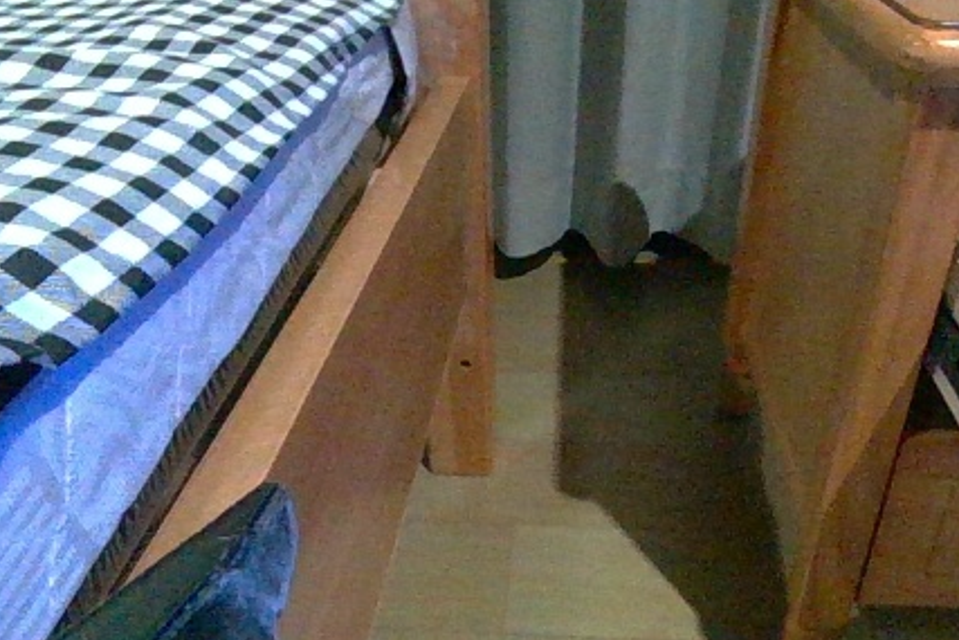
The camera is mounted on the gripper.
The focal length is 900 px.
> Measured only along the gripper's pointing direction, how far away from the fingertips is the checked bed cover located at <77, 120> (inches)? A rough figure will do.
8
> Estimate the left/right move needed to align the gripper with the checked bed cover located at <77, 120>. I need it in inches. A rough figure will do.
left by 6
